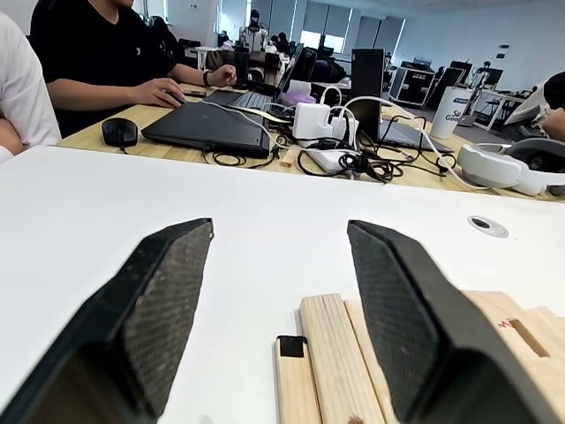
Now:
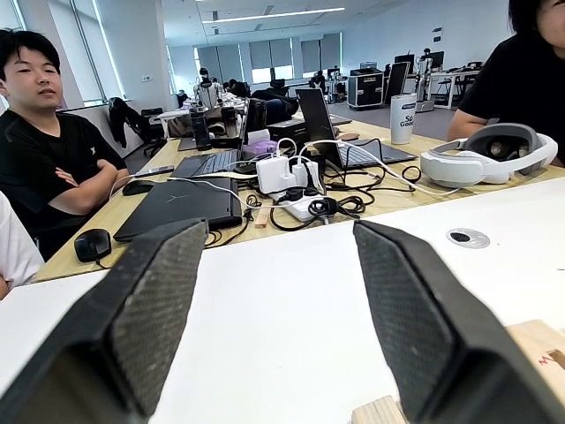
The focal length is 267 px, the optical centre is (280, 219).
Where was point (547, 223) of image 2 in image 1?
out of view
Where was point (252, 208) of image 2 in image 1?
[281, 146]
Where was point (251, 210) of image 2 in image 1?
[278, 149]
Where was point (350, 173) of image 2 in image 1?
[384, 147]
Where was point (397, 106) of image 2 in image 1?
[450, 97]
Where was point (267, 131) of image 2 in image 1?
[309, 85]
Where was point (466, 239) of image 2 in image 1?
[486, 227]
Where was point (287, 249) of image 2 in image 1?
[309, 189]
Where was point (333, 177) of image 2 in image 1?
[366, 146]
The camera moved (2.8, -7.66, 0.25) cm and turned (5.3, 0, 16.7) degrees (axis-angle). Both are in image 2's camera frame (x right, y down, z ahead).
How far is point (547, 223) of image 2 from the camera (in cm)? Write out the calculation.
Same point in image 1: out of view, so can't triangulate
Estimated depth ≈ 44.0 cm
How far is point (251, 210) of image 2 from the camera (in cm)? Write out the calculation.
Same point in image 1: (278, 149)
Lens distortion: small
With the camera's turn undone = (278, 149) rotated by (-5.3, 0, -16.7) degrees = (262, 178)
Parallax in y = 178 − 210 = -32 px
Pixels from centre = 178 − 219 = -41 px
Depth = (focal length × move down − pixels from centre × move ahead) ÷ parallax = (267 × (-7.66) − (-41) × 0.25) ÷ (-32) = (-2045.22 − (-10.25)) ÷ (-32) = -2034.97 ÷ (-32) = 63.6 cm
